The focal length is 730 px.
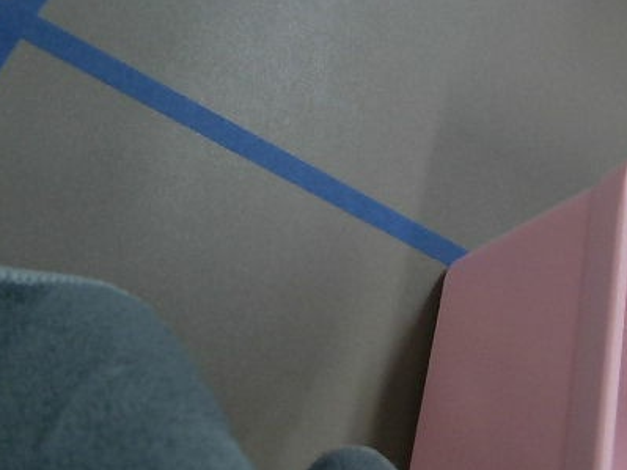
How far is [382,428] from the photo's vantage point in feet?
0.84

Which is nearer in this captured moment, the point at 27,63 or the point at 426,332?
the point at 27,63

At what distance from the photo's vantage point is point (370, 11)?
298 mm

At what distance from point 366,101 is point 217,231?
8.4 centimetres

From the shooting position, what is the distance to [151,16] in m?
0.26

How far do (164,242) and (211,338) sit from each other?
3.5cm

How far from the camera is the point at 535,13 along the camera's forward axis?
337 millimetres

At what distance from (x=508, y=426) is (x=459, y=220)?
0.348ft

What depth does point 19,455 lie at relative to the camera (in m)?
0.17

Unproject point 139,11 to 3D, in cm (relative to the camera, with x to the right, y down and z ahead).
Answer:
(-6.2, -7.9, 25.8)

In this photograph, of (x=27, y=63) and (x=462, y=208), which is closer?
(x=27, y=63)

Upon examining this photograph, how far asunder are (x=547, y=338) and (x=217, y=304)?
4.19 inches

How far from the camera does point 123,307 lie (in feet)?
0.70

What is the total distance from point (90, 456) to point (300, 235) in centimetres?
11.9

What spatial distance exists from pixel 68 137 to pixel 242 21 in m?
0.08

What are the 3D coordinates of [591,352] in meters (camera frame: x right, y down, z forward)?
(0.070, 0.030, 0.182)

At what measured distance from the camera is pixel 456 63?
31.0 centimetres

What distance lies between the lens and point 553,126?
0.32 metres

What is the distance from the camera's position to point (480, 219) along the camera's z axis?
29.5 cm

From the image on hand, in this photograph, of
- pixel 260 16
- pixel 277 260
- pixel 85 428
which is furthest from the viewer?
pixel 260 16

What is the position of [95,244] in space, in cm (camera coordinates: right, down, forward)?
(-6.9, 0.3, 23.4)

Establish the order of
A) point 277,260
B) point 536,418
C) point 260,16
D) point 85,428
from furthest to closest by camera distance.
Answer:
point 260,16, point 277,260, point 536,418, point 85,428

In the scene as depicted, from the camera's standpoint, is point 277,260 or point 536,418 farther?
point 277,260
